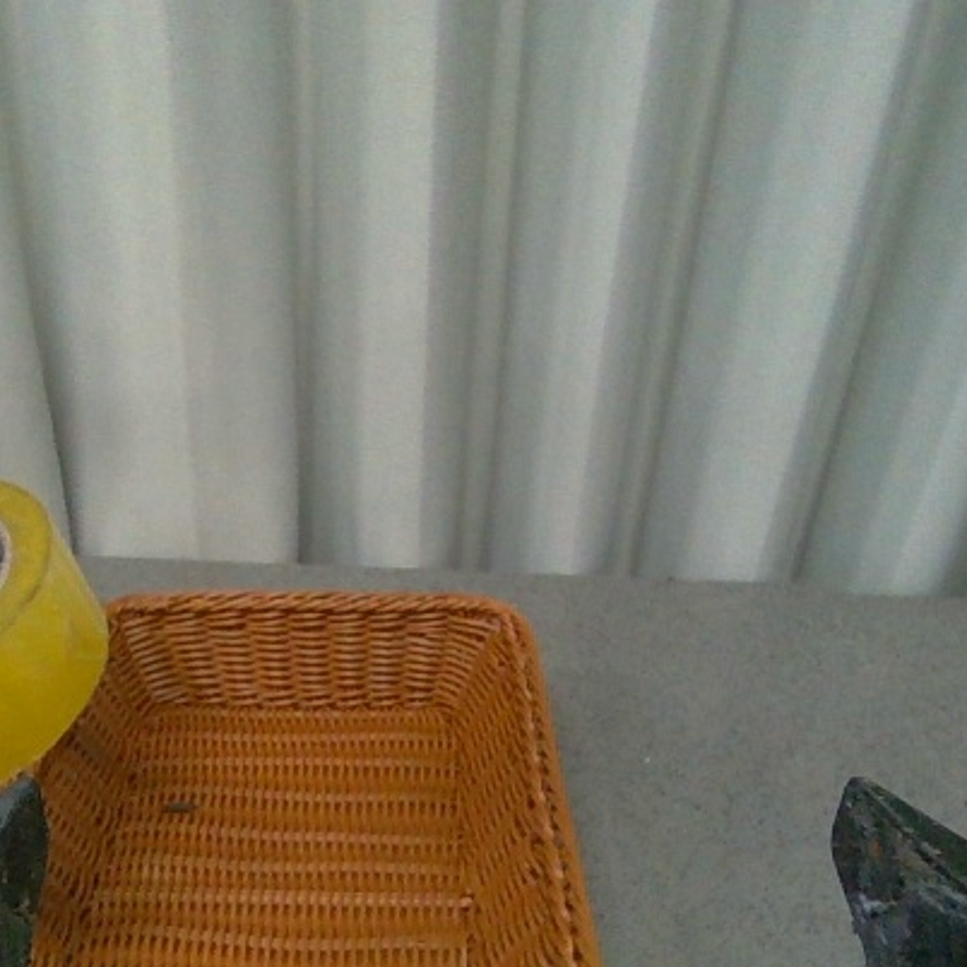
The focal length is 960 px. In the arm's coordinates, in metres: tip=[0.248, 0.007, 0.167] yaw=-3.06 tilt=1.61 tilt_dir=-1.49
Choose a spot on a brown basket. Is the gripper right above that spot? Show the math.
Brown basket: pixel (318, 939)
Where the gripper would land: below the image
Offset right in the image ≈ -0.025 m
Offset up in the image ≈ 0.216 m
Image right, in the arm's axes = (cos(yaw), sin(yaw)) = (cos(-3.06), sin(-3.06)) = (-0.997, -0.082)
Image up, in the arm's axes = (-sin(yaw), cos(yaw)) = (0.082, -0.997)
Move = offset right · image right + offset up · image up = -0.025 · (-0.997, -0.082) + 0.216 · (0.082, -0.997) = (0.043, -0.213) m
New position = tip + move = (0.248, 0.007) + (0.043, -0.213) = (0.291, -0.206) m
Length of the move = √(0.043² + (-0.213)²) = 0.217 m
Lined up (within 0.02 m)? 0.217 ≥ 0.02, so no
